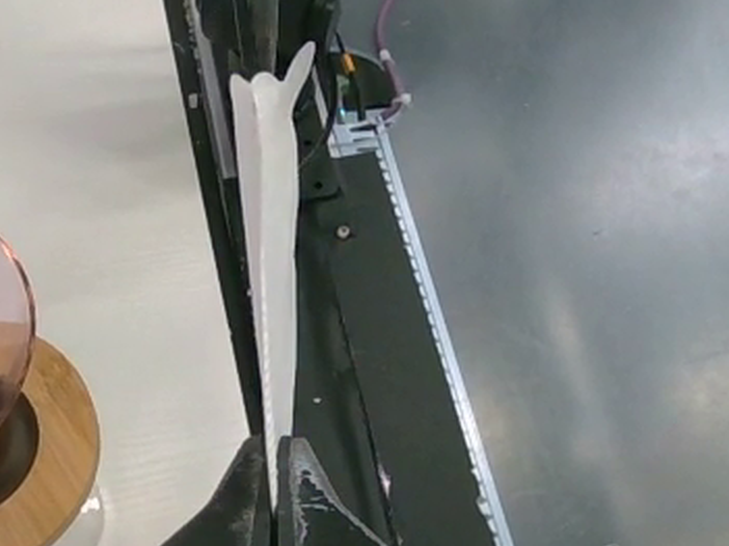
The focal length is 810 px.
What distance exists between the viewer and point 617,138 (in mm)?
675

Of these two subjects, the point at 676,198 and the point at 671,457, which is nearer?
the point at 671,457

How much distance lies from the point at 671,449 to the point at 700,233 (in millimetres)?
181

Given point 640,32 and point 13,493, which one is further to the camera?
point 640,32

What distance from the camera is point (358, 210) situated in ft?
1.983

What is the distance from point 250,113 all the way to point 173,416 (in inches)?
15.29

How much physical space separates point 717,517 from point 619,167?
276mm

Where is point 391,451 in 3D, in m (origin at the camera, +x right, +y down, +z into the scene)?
(0.017, 0.113, 0.507)

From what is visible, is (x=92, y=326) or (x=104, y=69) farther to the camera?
(x=104, y=69)

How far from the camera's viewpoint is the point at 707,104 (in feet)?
2.318

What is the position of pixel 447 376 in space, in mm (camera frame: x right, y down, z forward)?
(54, 70, 542)

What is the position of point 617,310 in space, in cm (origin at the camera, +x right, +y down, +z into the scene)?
(17.6, 2.8, 58.8)

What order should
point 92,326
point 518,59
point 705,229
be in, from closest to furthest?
point 92,326
point 705,229
point 518,59

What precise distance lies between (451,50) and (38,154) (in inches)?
13.56

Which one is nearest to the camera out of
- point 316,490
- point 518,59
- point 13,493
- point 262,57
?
point 316,490

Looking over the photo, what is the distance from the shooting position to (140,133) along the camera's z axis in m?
0.622

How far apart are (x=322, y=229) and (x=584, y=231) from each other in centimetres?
19.3

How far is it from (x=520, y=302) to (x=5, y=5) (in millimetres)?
485

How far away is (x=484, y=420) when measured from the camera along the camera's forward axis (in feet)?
1.736

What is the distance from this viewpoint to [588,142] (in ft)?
2.193

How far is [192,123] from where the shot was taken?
0.634 m

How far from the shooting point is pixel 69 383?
13.98 inches

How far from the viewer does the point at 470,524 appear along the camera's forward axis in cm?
48.8
